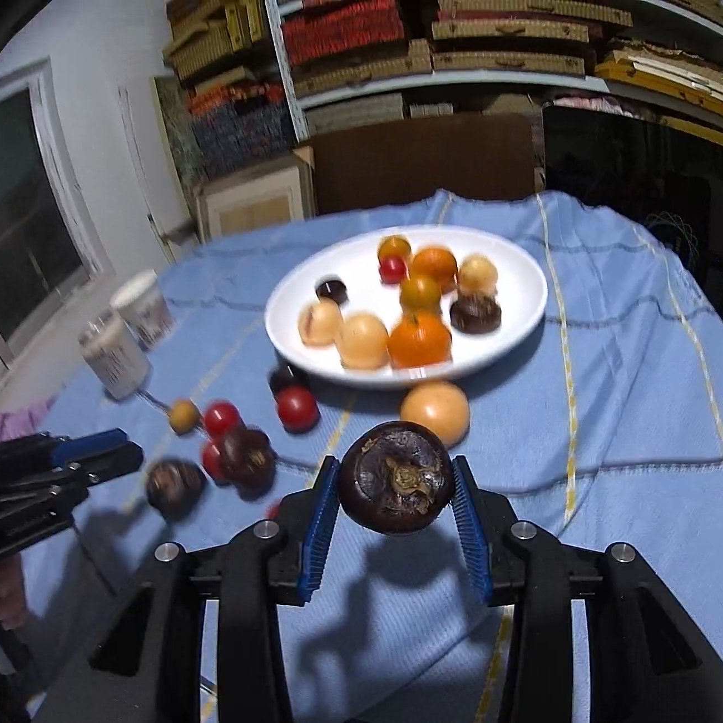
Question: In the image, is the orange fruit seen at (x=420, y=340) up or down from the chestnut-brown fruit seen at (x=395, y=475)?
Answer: up

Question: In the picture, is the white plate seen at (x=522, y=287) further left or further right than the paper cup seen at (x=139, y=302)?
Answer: right

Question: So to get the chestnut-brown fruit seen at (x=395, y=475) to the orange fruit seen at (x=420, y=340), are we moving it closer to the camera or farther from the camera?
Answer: farther

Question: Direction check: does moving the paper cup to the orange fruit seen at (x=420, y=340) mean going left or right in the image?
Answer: right

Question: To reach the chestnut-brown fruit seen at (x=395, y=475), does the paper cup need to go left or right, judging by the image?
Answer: right

